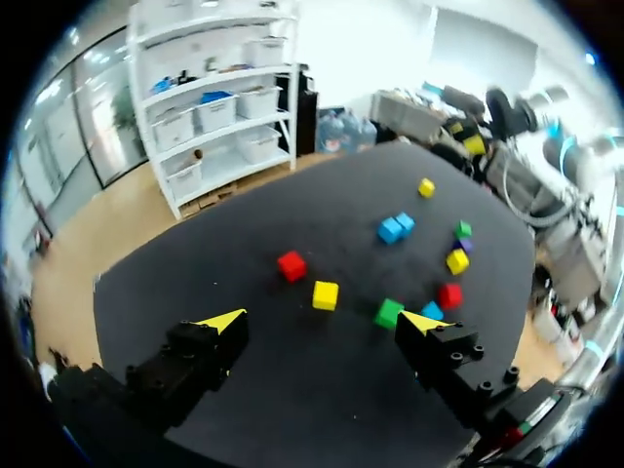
For the point at (x=419, y=80) and the point at (x=457, y=208), which is farther from the camera? -> Between the point at (x=419, y=80) and the point at (x=457, y=208), the object deeper in the scene is the point at (x=419, y=80).
Between the point at (x=170, y=176) and the point at (x=448, y=284), which is nearer the lens? -> Looking at the point at (x=448, y=284) and the point at (x=170, y=176), the camera sits closer to the point at (x=448, y=284).
Camera-to-point at (x=485, y=310) range? Use cm. -> Relative to the camera, the point at (x=485, y=310) sits at a depth of 28.3 centimeters.
Please compute the straight-line distance between the point at (x=419, y=80) and the point at (x=448, y=284). Use cm. -> Straight-line distance, the point at (x=419, y=80) to the point at (x=448, y=284): 330.6 centimeters.
